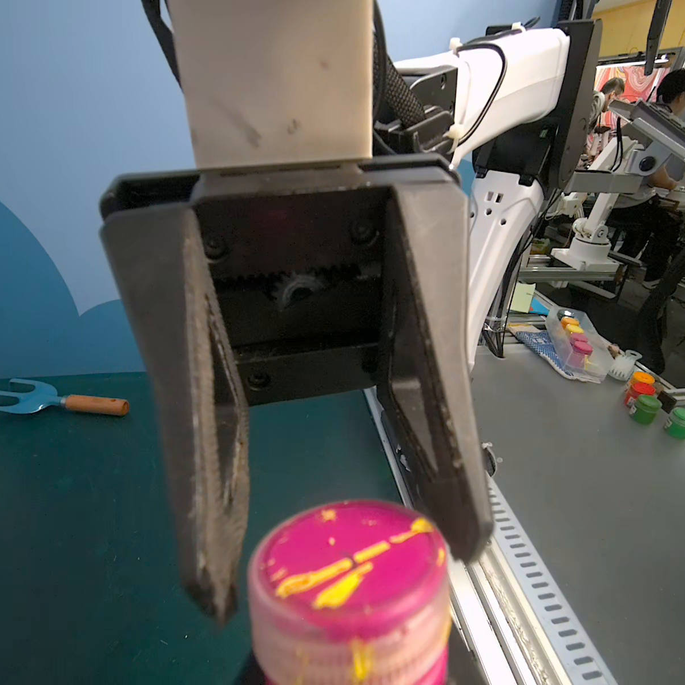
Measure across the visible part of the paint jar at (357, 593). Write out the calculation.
Real size ≈ 3.3 cm
Endpoints: (249, 593), (448, 593)
Size in pixels = 448 - 249 = 199 px
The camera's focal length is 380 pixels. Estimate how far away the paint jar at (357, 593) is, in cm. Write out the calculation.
Depth = focal length * real size / size in pixels = 380 * 3.3 / 199 = 6.3 cm
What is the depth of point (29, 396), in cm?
53.6
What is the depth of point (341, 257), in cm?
10.7
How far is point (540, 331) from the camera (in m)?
0.819
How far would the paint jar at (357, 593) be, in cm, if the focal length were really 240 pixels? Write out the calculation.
Depth = focal length * real size / size in pixels = 240 * 3.3 / 199 = 4.0 cm
